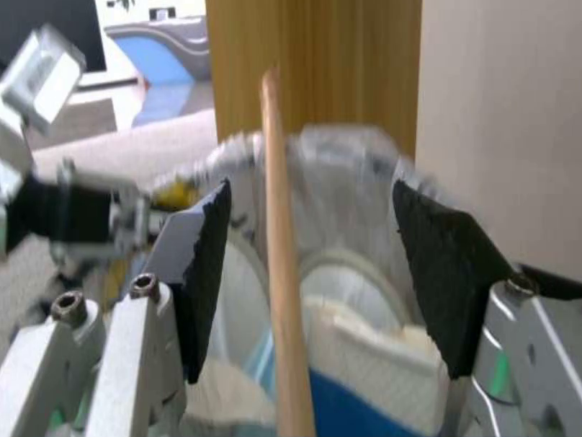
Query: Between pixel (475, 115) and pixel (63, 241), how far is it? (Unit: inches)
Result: ~31.4in
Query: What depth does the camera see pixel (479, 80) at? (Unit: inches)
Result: ~28.9in
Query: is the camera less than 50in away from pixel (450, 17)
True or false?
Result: true
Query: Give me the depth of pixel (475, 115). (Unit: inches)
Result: ~29.8in
